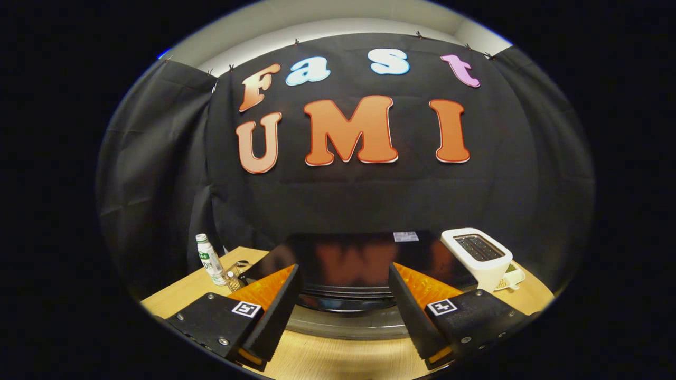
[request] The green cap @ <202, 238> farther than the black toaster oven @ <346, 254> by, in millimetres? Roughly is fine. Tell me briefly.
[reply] 53 mm more distance.
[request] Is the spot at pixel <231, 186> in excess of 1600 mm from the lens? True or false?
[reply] False.
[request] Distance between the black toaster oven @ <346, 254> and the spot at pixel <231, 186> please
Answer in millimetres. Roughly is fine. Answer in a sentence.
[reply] It's about 730 mm.
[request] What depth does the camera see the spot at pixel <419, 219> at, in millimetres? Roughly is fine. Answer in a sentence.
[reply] It's roughly 590 mm from the lens.
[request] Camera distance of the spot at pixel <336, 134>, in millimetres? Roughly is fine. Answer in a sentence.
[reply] It's about 591 mm away.
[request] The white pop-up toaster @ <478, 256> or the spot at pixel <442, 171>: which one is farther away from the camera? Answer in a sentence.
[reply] That's the spot at pixel <442, 171>.
